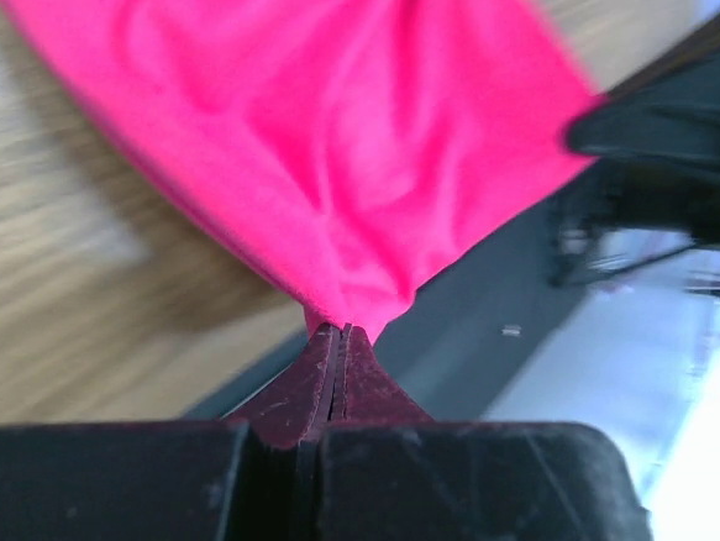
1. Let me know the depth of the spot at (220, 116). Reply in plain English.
The spot at (220, 116) sits about 16.9 centimetres away.
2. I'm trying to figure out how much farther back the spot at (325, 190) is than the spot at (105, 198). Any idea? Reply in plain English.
Looks like 3.3 centimetres.
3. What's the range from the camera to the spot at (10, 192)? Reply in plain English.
Roughly 14.1 centimetres from the viewpoint.
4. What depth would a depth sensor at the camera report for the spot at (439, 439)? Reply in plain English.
Depth: 3.3 centimetres.
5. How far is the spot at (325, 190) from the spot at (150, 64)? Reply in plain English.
Around 7.4 centimetres.
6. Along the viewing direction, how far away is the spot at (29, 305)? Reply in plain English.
It's 14.8 centimetres away.
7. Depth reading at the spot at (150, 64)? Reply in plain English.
It's roughly 15.4 centimetres from the lens.
